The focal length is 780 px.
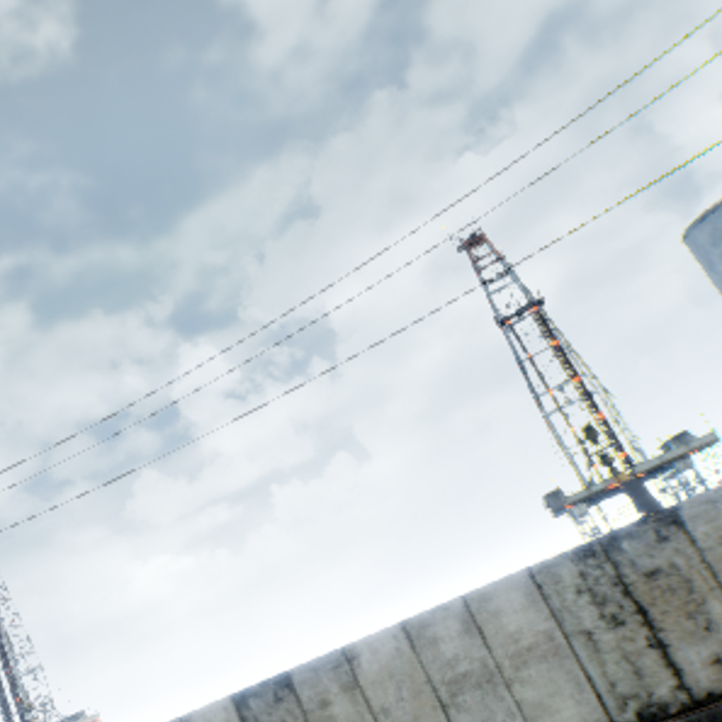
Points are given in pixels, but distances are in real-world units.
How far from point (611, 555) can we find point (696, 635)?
5.56 ft

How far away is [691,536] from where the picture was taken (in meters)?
13.8

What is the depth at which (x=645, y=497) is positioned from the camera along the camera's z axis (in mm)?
72167

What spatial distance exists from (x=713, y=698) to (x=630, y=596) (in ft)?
6.13

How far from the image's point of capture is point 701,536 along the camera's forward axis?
45.3ft

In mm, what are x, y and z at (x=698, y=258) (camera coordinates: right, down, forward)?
(12472, -3572, 34077)

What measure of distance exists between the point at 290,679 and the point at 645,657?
20.0 ft

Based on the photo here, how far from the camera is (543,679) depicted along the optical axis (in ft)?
44.9

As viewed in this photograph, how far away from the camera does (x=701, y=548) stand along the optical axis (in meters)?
13.8

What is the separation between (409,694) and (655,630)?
417cm

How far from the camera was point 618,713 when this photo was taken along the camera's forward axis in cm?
1337

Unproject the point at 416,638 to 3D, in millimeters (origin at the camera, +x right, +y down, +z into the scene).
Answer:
(885, 5141, 14212)

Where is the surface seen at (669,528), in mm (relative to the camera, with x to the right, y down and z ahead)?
(4857, 2906, 13912)

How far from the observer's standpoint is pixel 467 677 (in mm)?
13901

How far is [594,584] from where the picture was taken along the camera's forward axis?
13906 millimetres

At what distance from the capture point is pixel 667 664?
13432 millimetres
